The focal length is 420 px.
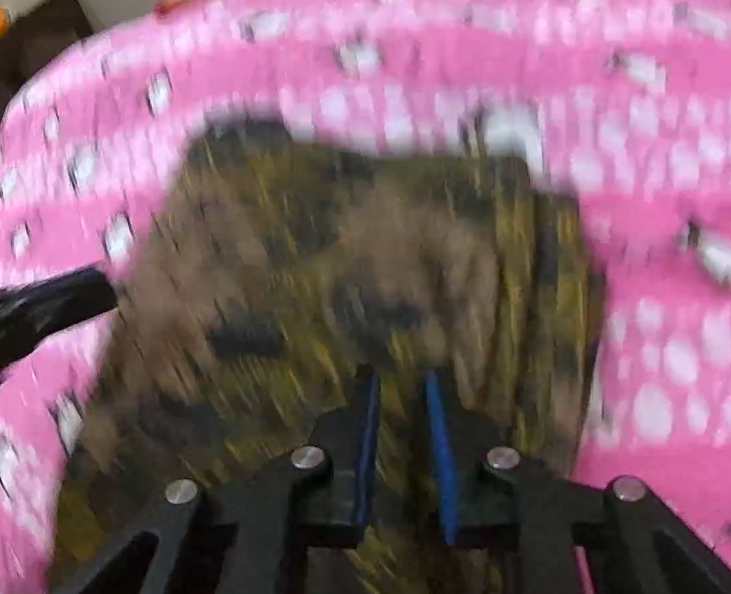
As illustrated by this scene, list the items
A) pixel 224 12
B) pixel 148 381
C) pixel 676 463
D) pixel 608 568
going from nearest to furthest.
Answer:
pixel 608 568
pixel 676 463
pixel 148 381
pixel 224 12

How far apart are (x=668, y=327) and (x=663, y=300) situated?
0.044 ft

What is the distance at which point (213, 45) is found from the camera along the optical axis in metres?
0.296

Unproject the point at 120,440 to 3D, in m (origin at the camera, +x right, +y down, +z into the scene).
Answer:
(-0.114, 0.067, 0.159)

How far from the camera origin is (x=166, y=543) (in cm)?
5.5

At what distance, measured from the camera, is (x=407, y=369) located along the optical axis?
0.480 ft

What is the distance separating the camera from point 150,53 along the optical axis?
1.061ft

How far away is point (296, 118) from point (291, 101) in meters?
0.016

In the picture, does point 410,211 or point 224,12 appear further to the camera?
point 224,12

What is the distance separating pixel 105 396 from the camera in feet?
0.562

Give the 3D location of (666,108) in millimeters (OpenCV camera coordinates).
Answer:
(176, -110, 176)

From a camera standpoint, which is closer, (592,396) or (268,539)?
(268,539)

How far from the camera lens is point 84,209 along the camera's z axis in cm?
30.5

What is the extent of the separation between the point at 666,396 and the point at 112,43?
625 millimetres

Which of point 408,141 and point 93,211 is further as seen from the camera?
point 93,211

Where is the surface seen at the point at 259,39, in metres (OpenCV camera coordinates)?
(-0.093, -0.211, 0.287)

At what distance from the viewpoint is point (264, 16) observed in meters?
0.310

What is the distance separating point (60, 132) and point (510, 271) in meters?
0.473

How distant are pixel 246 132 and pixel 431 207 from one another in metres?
0.138

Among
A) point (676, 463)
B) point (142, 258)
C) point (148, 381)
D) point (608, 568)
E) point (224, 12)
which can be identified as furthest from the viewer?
point (224, 12)

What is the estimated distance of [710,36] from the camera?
6.92 inches

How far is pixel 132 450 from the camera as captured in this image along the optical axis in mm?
156

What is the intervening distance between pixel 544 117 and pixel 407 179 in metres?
0.096
